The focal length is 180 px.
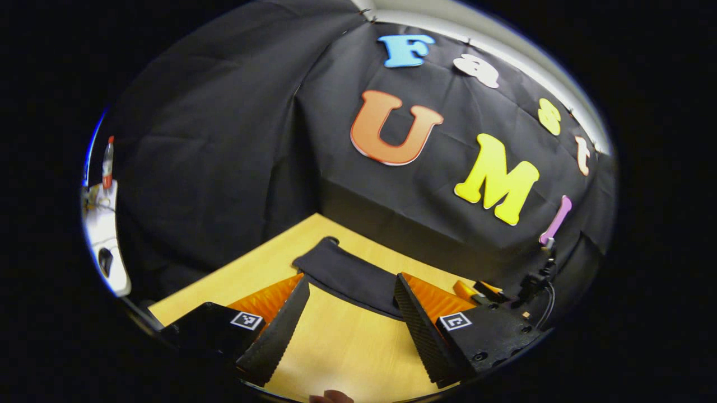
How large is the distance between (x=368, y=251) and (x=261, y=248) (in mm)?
363

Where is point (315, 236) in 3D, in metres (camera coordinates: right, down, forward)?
(-0.139, 0.124, 0.584)

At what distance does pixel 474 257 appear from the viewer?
2.035 feet

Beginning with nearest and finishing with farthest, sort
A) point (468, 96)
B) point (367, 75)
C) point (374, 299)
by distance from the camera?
point (374, 299) → point (468, 96) → point (367, 75)

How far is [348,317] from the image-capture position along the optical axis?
305mm

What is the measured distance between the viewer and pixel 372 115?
0.60 meters

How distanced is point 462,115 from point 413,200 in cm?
44.0

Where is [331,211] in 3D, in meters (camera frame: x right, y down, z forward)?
(-0.106, 0.033, 0.736)

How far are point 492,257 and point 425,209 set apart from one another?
425mm

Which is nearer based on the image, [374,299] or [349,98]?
[374,299]

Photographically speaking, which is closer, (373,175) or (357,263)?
(357,263)

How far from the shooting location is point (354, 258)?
0.53 meters

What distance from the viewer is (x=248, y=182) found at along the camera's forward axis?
24.61 inches

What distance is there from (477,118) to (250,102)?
0.86 meters

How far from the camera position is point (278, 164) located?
2.275ft

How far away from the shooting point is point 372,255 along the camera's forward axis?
1.972ft

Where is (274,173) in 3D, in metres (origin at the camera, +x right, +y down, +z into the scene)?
(-0.355, -0.151, 0.700)

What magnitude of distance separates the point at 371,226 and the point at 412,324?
0.60 metres

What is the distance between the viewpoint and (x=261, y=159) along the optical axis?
24.84 inches

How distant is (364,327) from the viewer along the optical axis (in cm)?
28.9

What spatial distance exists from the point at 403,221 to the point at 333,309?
429 mm

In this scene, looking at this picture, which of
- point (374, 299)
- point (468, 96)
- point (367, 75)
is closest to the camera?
point (374, 299)

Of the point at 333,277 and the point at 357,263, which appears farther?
the point at 357,263
